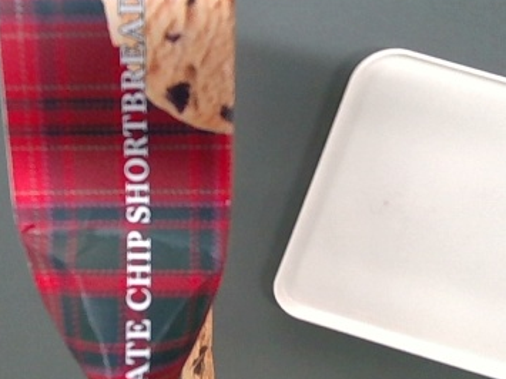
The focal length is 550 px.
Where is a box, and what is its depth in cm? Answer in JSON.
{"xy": [123, 200], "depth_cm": 10.3}
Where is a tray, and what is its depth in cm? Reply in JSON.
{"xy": [463, 228], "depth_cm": 48.3}
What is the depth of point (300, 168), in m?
0.487
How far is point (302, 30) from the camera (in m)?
0.443
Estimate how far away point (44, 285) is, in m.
0.107
